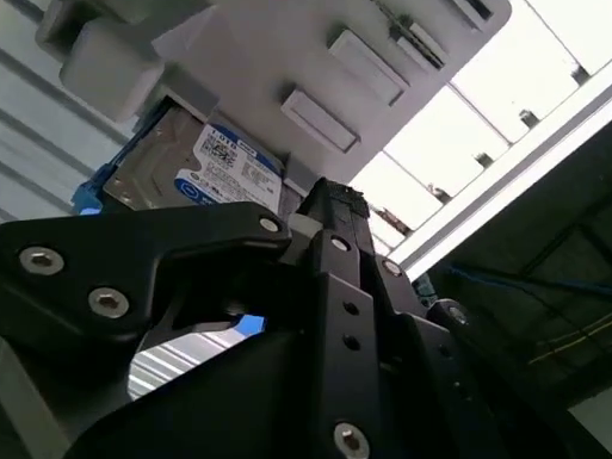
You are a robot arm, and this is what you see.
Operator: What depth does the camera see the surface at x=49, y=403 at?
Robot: 0.062 metres
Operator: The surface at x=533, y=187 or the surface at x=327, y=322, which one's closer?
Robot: the surface at x=327, y=322
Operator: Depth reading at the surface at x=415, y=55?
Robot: 0.280 metres
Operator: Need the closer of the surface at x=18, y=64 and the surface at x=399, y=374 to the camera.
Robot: the surface at x=399, y=374
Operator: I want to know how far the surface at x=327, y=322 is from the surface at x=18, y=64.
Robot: 0.330 metres
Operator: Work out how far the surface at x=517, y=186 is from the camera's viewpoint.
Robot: 0.356 metres
